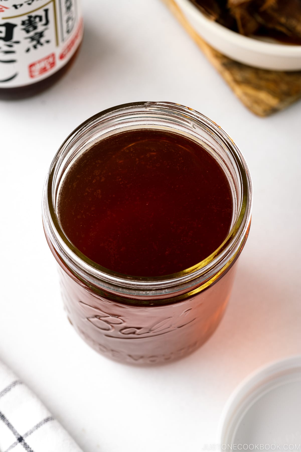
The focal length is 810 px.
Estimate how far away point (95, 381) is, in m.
0.382
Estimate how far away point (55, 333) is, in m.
0.392
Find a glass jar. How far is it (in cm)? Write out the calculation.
Location: (147, 299)
Edges: (140, 362), (158, 102)
Size in pixels = sqrt((158 - 140)^2 + (362 - 102)^2) = 261 px
True size ≈ 10.8 cm
Depth = focal length * true size / size in pixels = 810 * 10.8 / 261 = 33.5 cm
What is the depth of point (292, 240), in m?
0.410
